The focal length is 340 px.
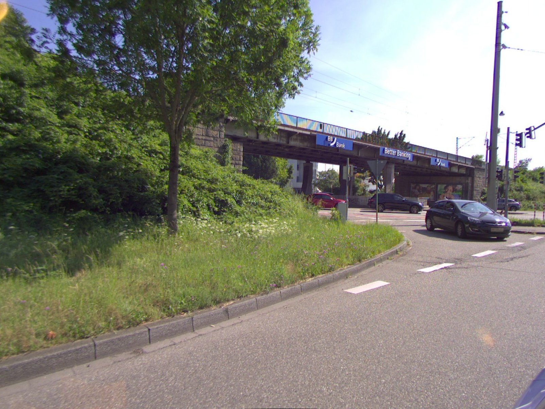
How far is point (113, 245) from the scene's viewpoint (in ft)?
22.7

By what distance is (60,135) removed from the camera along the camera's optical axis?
10636 millimetres

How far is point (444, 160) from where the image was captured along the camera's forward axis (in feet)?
144

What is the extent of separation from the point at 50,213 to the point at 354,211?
24.7m

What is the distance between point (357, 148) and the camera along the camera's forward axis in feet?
113

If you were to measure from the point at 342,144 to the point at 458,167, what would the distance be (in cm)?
2826

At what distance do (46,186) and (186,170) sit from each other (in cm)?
480

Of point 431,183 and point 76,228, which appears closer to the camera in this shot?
point 76,228

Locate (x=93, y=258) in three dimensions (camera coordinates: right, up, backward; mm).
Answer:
(-3213, -927, -6206)

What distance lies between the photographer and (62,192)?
27.7 ft

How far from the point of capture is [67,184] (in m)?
8.73

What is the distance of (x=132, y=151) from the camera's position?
12.4 meters

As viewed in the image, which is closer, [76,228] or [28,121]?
[76,228]

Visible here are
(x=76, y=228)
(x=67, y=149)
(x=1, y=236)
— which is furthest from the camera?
(x=67, y=149)

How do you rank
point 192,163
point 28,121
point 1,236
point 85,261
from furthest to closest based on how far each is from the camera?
1. point 192,163
2. point 28,121
3. point 1,236
4. point 85,261

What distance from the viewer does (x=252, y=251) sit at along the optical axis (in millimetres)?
7417

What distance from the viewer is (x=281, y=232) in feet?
31.3

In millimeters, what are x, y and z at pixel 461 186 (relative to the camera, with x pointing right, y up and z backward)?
(29040, 2628, -50961)

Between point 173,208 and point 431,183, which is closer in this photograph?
point 173,208

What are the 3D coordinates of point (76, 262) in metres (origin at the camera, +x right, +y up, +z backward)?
(-3.23, -0.92, -5.71)

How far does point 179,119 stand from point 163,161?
475 cm

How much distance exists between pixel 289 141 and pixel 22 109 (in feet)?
65.4

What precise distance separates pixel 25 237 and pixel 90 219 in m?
1.54
